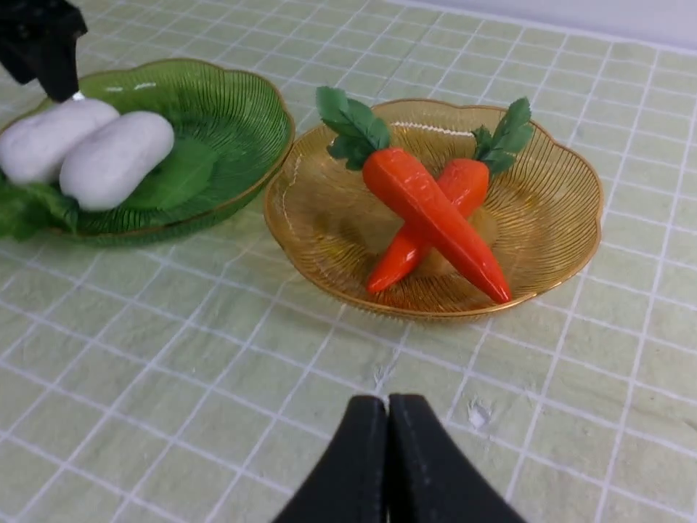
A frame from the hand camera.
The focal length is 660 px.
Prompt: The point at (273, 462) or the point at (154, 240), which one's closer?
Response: the point at (273, 462)

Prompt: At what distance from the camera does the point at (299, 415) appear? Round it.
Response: approx. 0.41 m

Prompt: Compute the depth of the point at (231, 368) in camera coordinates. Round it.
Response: approx. 0.44 m

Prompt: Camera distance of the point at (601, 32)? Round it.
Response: approx. 0.74 m

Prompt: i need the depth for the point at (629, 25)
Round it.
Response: approx. 0.72 m

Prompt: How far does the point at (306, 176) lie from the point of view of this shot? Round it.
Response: approx. 0.54 m

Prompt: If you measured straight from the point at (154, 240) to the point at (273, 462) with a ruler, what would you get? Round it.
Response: approx. 0.21 m

